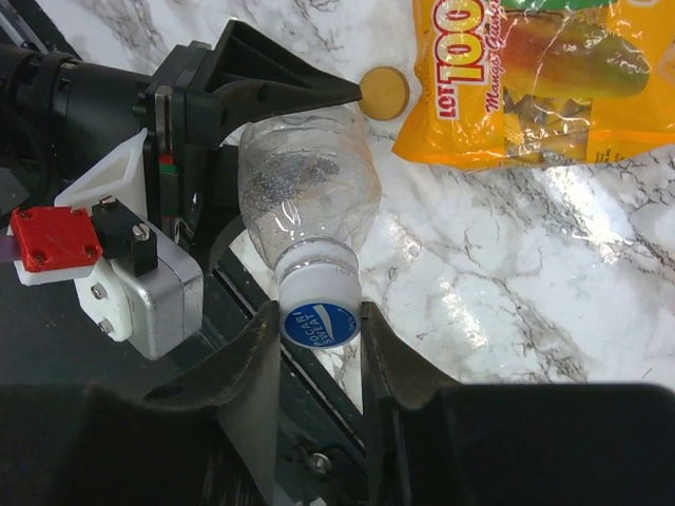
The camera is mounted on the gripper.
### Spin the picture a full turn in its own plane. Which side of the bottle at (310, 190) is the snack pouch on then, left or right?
right

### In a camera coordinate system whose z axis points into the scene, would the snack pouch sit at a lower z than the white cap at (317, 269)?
no

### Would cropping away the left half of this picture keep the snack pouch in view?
yes

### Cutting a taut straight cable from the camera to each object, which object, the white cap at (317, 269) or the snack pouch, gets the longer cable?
the snack pouch

